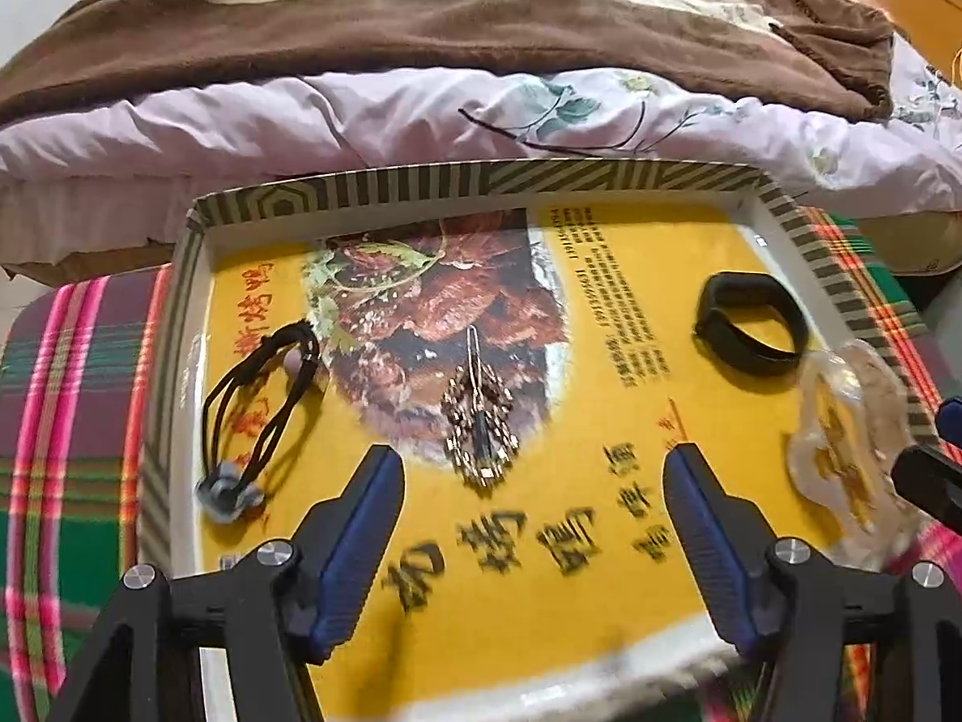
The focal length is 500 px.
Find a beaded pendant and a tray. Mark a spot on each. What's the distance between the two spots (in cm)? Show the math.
Beaded pendant: at (478, 412), depth ≈ 19.0 cm
Tray: at (801, 233), depth ≈ 26.3 cm
Offset across the image ≈ 20.0 cm
Depth offset = 26.3 - 19.0 = 7.3 cm
Straight-line distance = √(offset across the image² + depth offset²) = √(20.0² + 7.3²) = 21.3 cm
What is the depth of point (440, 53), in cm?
46.5
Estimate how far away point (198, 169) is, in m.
0.39
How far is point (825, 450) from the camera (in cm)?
18.7
